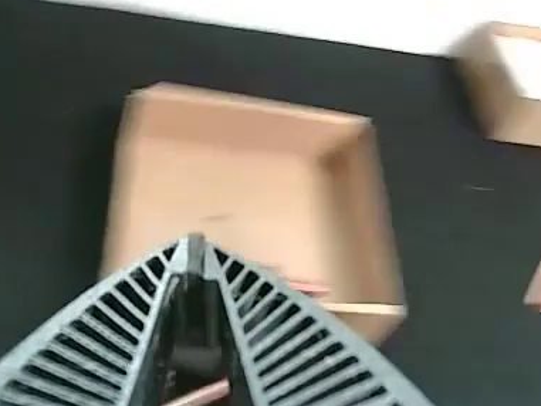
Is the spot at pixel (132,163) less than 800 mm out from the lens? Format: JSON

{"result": true}

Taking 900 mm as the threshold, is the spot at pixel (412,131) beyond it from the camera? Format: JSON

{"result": false}

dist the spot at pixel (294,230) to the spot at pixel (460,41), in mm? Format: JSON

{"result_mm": 328}

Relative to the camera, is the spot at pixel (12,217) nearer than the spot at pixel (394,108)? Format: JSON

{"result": true}

